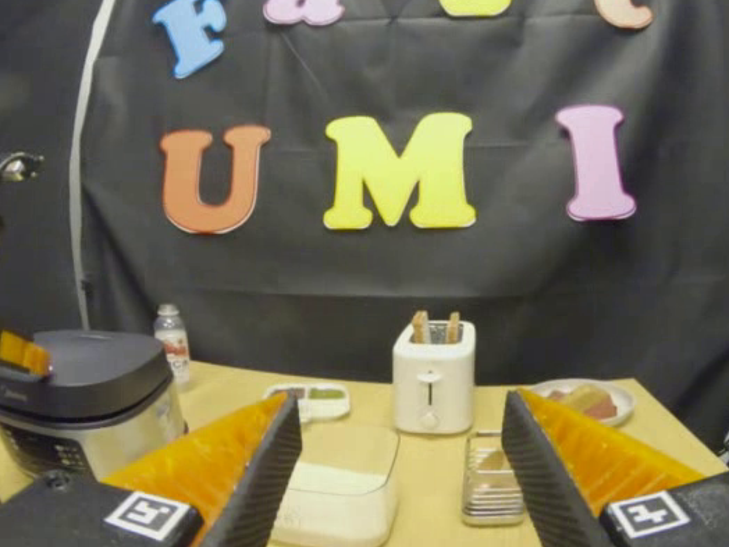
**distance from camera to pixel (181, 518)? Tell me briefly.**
The distance from the camera to pixel (181, 518) is 2.9 inches.

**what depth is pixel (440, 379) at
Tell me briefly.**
Pixel (440, 379) appears at a camera distance of 24.9 inches.

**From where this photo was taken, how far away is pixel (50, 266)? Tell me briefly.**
In this image, the depth of pixel (50, 266) is roughly 40.7 inches.

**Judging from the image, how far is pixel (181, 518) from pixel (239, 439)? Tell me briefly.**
A string stretched from pixel (181, 518) to pixel (239, 439) would measure 1.9 inches.

